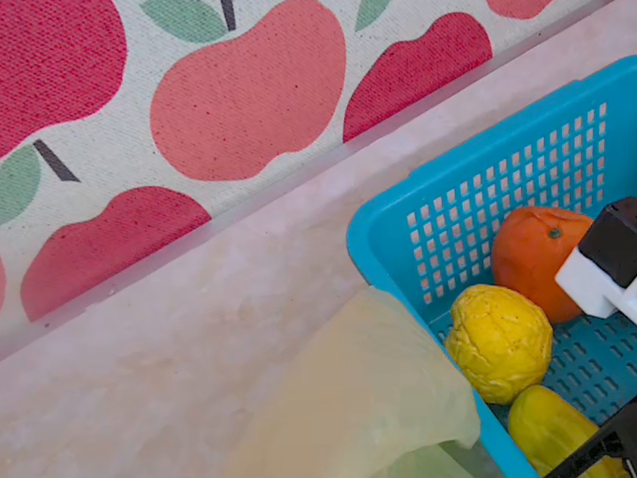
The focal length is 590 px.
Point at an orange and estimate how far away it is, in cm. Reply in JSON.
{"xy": [540, 232], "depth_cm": 39.2}
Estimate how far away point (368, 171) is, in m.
0.545
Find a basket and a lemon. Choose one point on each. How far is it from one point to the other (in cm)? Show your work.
Basket: pixel (422, 247), depth ≈ 41.0 cm
Lemon: pixel (498, 343), depth ≈ 35.9 cm
Gap across the image ≈ 7.0 cm
Depth gap = 41.0 - 35.9 = 5.1 cm
Straight-line distance = √(gap across the image² + depth gap²) = √(7.0² + 5.1²) = 8.7 cm
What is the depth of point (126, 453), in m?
0.436
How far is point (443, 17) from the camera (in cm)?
57.0
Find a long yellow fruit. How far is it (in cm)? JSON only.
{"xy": [551, 428], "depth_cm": 34.5}
